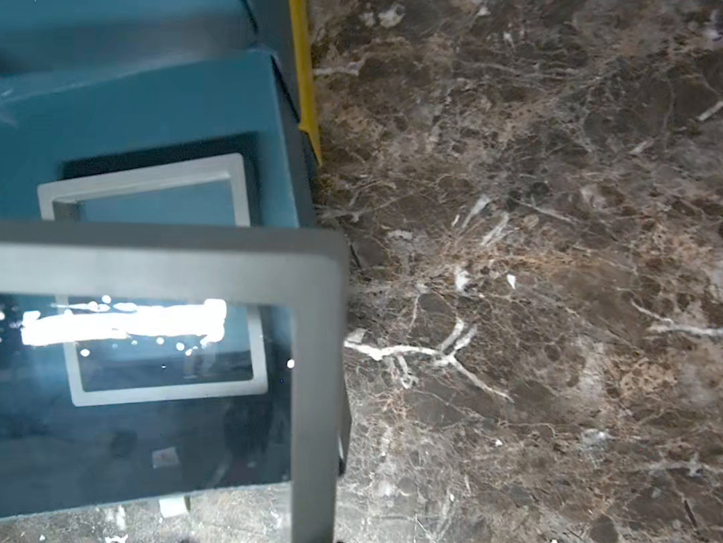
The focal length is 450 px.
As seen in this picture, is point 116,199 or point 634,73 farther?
point 634,73

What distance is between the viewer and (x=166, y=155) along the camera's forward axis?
0.734ft

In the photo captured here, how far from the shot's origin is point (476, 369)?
298 mm

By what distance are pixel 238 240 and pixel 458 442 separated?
0.261 metres

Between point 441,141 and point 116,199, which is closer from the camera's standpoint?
point 116,199

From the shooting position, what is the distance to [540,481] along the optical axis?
0.961ft

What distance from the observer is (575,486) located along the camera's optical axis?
0.292m

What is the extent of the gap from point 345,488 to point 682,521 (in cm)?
20.4

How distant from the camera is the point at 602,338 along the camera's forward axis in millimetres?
298

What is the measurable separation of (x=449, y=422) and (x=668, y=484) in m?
0.132

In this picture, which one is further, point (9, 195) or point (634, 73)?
point (634, 73)

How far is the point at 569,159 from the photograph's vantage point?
305 millimetres

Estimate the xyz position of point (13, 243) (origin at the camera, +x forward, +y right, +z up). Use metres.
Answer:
(0.067, -0.056, 0.004)

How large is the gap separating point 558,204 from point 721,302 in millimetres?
107

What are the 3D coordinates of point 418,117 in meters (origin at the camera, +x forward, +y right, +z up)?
(0.309, 0.034, 0.091)

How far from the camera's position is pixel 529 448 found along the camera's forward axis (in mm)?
294

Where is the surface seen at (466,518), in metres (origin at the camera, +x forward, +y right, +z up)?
(0.292, 0.066, -0.149)

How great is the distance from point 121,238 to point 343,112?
25.9 centimetres

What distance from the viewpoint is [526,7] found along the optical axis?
0.312 m

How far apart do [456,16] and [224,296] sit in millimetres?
297

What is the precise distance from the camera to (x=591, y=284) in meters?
0.300
